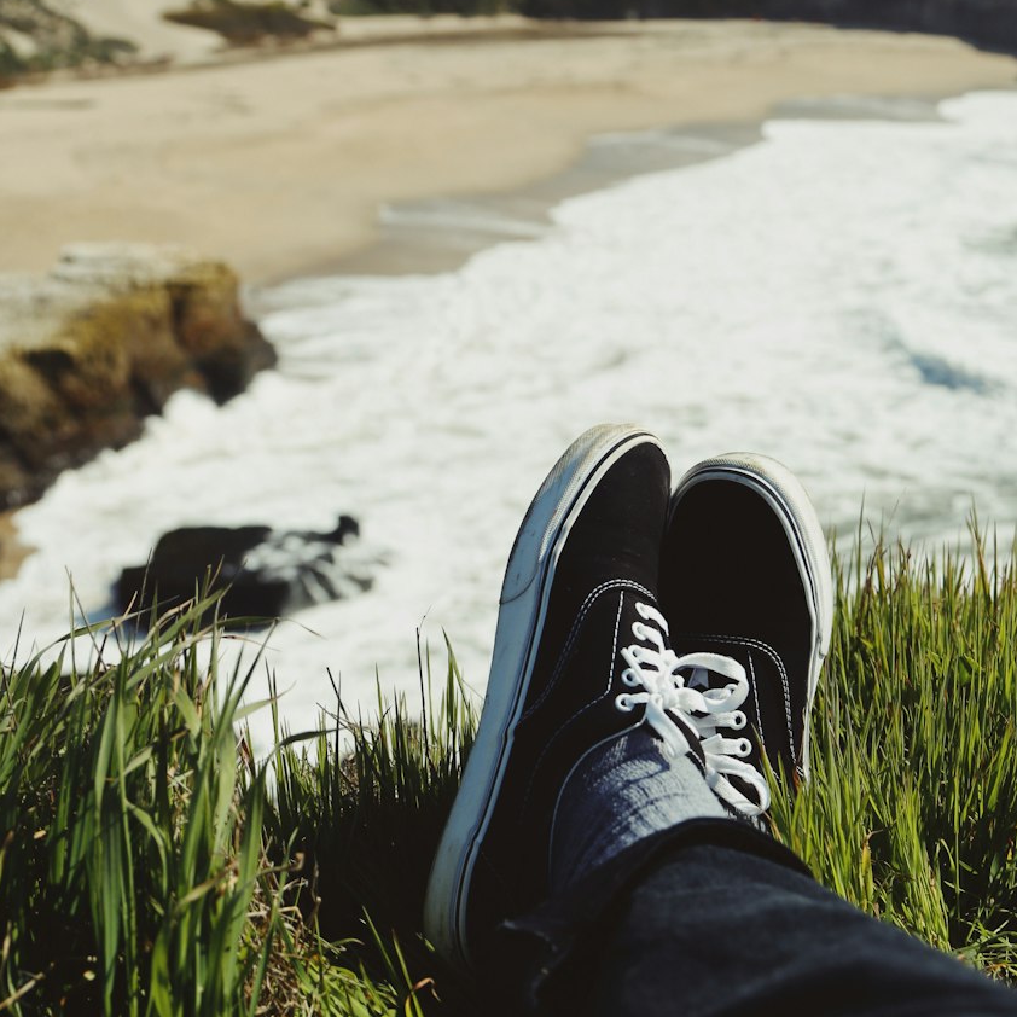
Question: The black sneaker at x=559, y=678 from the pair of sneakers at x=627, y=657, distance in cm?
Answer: 3.4 centimeters.

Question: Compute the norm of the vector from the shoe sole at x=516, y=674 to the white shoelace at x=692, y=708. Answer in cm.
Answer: 8.7 centimeters.

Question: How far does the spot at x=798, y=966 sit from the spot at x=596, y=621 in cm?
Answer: 31.4 centimeters.

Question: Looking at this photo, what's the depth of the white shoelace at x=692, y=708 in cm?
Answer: 70.6 centimeters.

